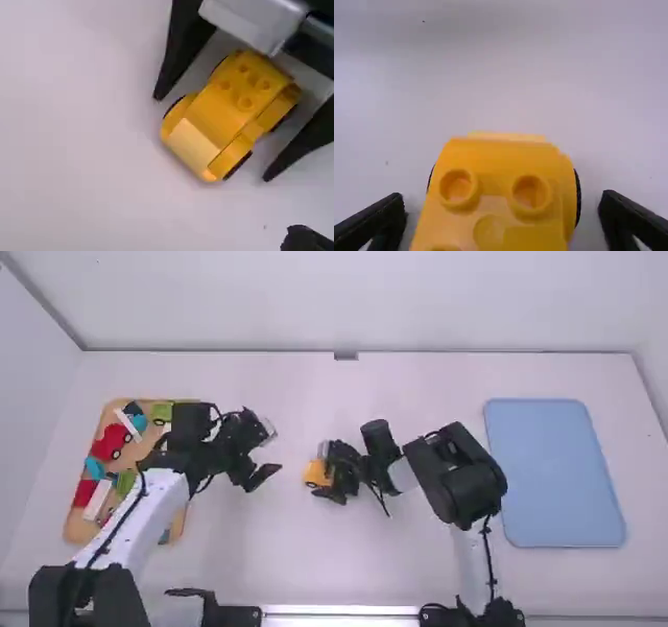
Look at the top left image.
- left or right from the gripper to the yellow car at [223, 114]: right
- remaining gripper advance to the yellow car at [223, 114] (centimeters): 11.9
